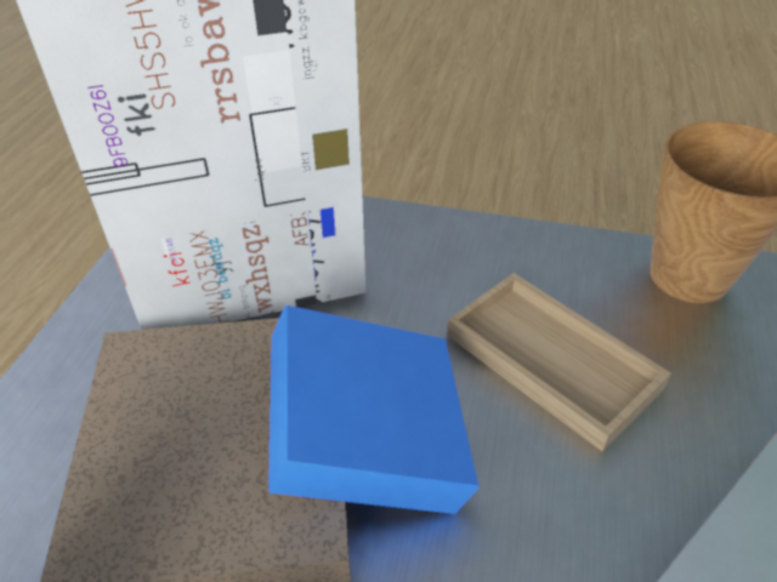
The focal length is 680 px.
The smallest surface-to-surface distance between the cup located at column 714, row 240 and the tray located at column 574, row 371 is 5.6 centimeters.
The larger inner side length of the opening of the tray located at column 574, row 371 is 8.7 centimeters.
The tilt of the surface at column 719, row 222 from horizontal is 82 degrees.
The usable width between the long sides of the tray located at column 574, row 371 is 4.4 centimeters.
